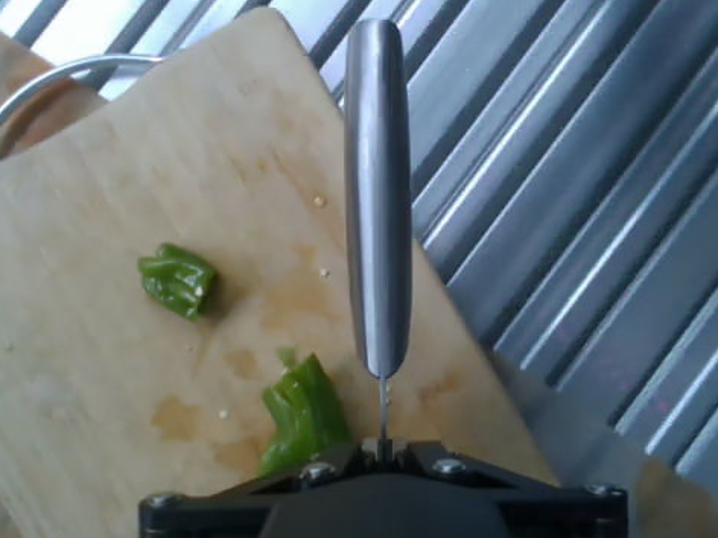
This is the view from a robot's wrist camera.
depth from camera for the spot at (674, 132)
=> That's 35.6 centimetres.
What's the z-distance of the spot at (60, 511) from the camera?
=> It's 34.1 centimetres away.
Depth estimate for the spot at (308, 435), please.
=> 31.0 centimetres from the camera.
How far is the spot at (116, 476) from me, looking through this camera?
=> About 34.1 centimetres.
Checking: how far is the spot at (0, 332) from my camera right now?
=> It's roughly 33.9 centimetres from the lens.
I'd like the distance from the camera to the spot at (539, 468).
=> Close to 34.1 centimetres.
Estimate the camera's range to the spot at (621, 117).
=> That's 35.6 centimetres.
